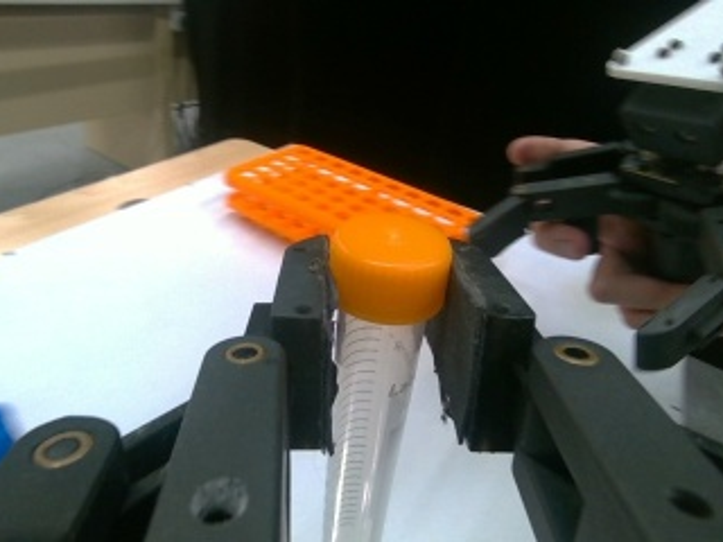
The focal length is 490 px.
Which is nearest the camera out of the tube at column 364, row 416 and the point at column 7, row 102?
the tube at column 364, row 416

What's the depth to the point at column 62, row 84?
56.3 in

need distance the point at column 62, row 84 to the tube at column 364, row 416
67.7 in

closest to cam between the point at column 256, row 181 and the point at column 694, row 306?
the point at column 694, row 306

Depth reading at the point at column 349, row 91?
50.1 in

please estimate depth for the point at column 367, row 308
3.7 in

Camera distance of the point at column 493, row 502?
10.9 in

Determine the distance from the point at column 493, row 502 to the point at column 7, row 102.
64.4 in

